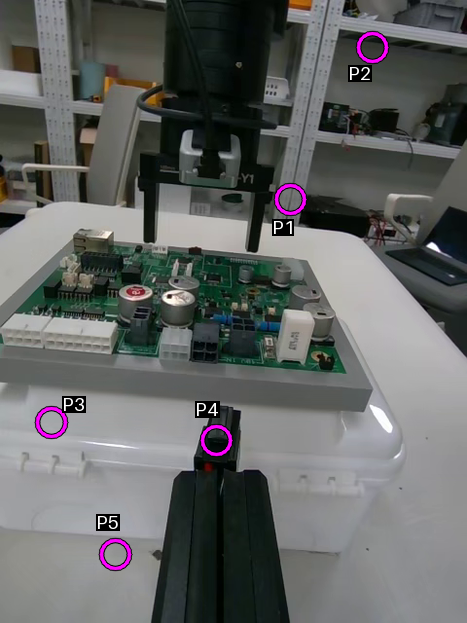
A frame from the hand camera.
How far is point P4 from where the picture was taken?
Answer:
around 0.116 metres
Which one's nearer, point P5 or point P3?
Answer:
point P3
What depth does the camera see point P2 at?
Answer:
around 2.298 metres
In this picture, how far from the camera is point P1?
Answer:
around 2.456 metres
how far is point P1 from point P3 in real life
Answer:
around 2.444 metres
